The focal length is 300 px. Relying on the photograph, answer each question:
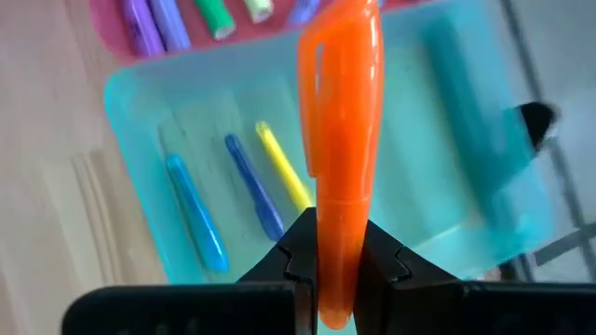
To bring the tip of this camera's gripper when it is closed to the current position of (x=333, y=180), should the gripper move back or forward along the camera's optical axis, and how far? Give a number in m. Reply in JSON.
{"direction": "back", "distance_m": 0.039}

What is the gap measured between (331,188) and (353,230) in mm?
12

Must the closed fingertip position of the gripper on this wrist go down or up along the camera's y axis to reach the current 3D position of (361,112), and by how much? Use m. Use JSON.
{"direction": "up", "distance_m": 0.030}

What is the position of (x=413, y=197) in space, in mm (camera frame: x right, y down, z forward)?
(95, 27, 262)

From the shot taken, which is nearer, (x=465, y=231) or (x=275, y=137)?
(x=275, y=137)

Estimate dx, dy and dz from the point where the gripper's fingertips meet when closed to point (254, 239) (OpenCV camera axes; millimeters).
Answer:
(-47, 36, 115)

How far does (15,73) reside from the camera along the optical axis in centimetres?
19.4

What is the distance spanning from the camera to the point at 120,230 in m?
0.202

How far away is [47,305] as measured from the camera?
0.188 meters

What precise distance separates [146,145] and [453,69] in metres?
0.256

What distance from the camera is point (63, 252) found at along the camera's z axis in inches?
7.58

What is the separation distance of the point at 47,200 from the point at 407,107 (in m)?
0.278

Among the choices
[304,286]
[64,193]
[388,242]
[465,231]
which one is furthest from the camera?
[465,231]

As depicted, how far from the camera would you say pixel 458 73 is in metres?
0.261

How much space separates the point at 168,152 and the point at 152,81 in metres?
0.051

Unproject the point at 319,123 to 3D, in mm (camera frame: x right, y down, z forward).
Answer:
(3, -9, 66)

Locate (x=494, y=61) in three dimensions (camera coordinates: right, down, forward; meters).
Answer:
(0.150, -0.083, 0.237)

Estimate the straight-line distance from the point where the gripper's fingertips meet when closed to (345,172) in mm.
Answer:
44

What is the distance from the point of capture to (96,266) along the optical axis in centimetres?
19.7

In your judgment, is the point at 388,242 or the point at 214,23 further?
the point at 214,23

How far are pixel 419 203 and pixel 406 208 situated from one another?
0.55 inches

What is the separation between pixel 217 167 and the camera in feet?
0.728

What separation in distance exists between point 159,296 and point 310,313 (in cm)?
3.4

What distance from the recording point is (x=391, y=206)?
25.6cm

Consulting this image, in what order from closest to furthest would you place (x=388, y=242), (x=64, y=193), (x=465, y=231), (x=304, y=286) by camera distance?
(x=304, y=286) → (x=388, y=242) → (x=64, y=193) → (x=465, y=231)

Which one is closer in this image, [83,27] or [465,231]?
[83,27]

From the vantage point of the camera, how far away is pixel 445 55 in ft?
0.863
